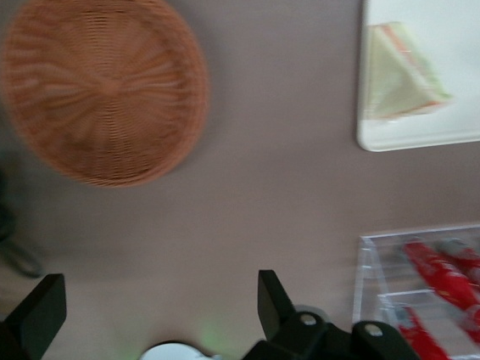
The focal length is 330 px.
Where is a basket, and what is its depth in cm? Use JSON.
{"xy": [102, 70], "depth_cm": 49.7}
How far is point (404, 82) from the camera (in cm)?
52.3
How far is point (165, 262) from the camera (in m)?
0.638
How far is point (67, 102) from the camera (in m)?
0.511
